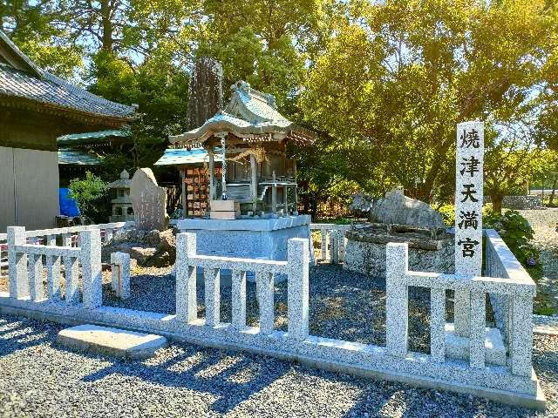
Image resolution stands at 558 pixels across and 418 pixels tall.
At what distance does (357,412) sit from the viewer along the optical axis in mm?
3182

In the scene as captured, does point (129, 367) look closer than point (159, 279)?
Yes

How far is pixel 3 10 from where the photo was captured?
22.1 m

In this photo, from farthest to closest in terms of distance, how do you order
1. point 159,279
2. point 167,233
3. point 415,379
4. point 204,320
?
point 167,233, point 159,279, point 204,320, point 415,379

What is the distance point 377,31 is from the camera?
444 inches

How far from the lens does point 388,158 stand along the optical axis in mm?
12445

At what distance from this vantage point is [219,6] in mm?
20344

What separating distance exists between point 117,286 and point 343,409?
15.0ft

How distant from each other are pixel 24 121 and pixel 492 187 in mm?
18083

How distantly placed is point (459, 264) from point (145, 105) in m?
18.0

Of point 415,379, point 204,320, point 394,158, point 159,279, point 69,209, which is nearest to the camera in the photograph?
point 415,379

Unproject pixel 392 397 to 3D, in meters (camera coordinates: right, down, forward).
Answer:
(0.93, 1.54, 3.38)

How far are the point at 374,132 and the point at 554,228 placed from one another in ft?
33.8

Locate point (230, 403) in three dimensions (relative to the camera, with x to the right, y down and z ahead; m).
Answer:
(-0.39, 1.57, 3.33)

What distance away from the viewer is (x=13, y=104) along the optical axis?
30.4ft

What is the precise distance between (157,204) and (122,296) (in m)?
4.64

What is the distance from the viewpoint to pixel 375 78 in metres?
11.5

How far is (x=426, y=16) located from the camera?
10320 mm

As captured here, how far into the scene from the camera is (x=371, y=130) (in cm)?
1222

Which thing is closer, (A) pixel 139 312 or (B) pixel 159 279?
(A) pixel 139 312

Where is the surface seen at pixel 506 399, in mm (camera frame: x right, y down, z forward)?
(1799, 1503, 3256)

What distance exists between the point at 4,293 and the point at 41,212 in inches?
242

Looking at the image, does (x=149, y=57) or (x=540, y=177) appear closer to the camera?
(x=149, y=57)
